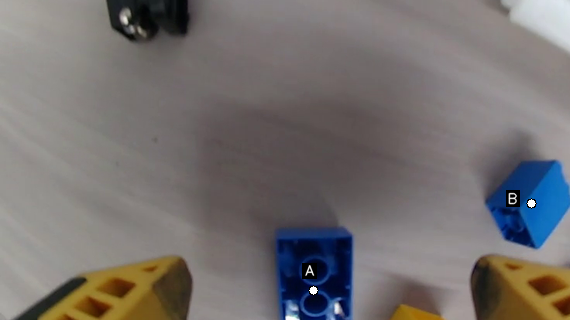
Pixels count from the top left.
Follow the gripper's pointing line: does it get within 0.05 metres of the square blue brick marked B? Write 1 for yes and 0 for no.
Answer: 0
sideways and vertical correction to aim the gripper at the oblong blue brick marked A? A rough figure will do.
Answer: left by 0.01 metres and down by 0.04 metres
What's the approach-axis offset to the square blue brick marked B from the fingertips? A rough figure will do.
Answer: about 0.04 metres
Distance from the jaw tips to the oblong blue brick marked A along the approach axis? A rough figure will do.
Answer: about 0.02 metres
